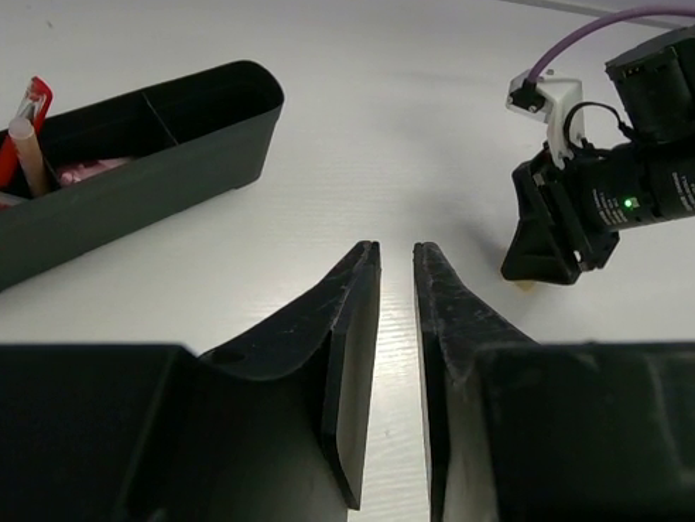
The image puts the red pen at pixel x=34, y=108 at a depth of 0.31 m.
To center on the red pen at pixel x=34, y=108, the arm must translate left.
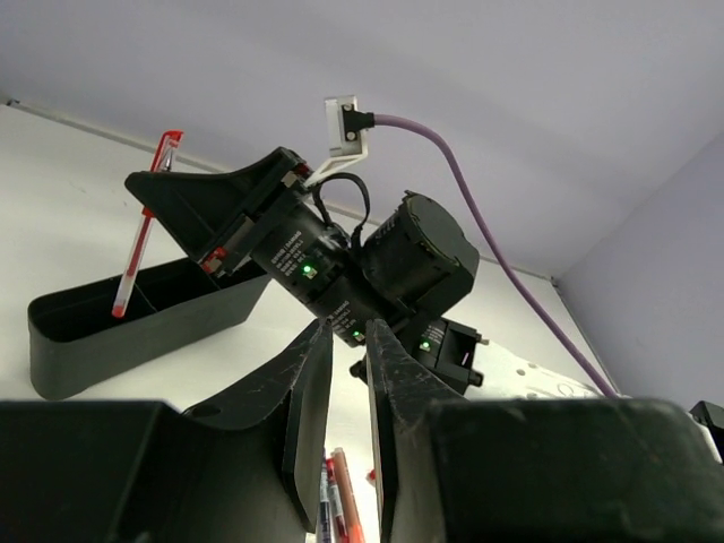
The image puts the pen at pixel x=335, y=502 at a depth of 0.45 m.
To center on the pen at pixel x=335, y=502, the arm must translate left.
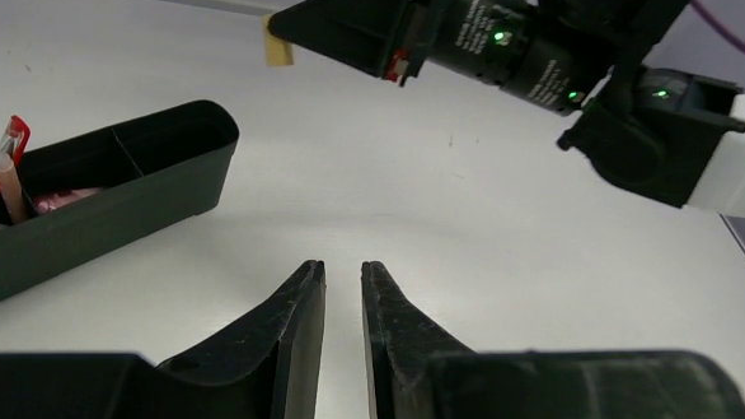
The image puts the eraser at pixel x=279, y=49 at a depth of 0.33 m.
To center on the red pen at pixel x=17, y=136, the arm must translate left.
